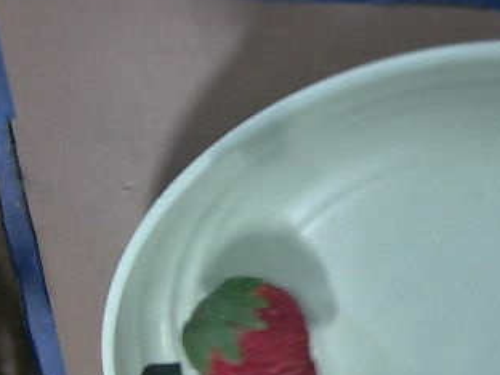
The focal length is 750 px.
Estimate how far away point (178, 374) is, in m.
0.14
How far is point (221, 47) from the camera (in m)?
0.17
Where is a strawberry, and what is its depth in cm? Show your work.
Pixel: (244, 337)
Opposite edges: (183, 341), (308, 341)
Span in the image = 308 − 183 = 125 px
Actual span ≈ 3.4 cm
Distance = focal length × actual span ÷ span in the image = 750 × 3.4 ÷ 125 = 20.4 cm
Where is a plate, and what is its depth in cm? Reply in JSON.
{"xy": [483, 217], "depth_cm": 18.9}
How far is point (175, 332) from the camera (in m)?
0.20
